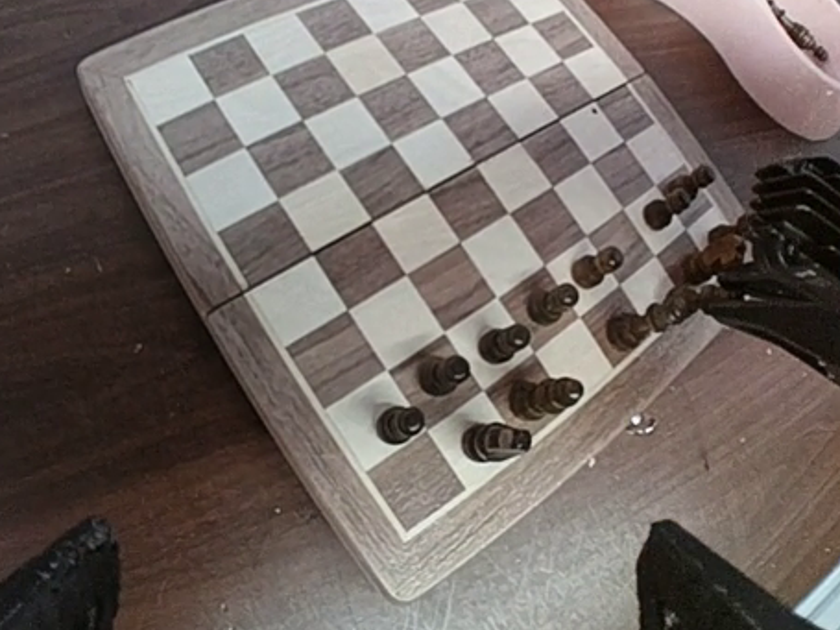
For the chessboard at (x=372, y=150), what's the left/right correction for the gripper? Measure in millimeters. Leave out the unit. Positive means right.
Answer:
-5
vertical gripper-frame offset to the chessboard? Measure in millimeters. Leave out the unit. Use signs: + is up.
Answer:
7
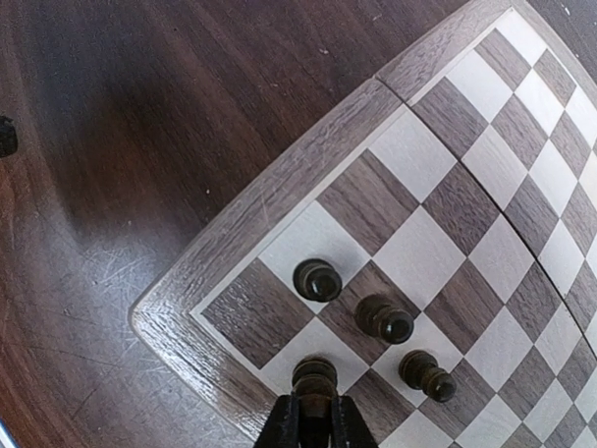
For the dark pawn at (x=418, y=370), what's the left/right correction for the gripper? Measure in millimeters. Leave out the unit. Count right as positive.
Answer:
39
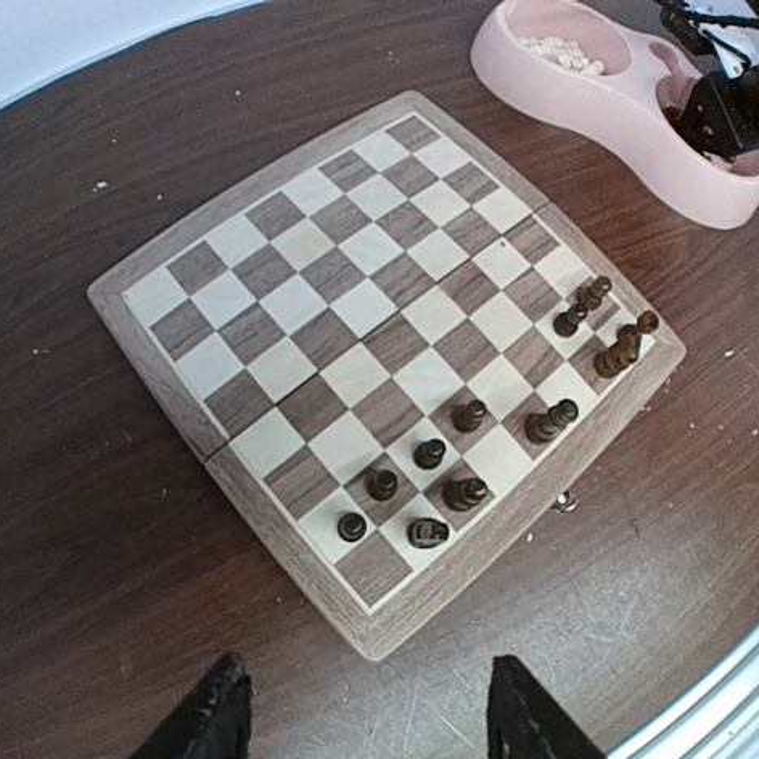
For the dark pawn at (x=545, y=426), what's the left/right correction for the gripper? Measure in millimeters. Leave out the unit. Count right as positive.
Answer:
95
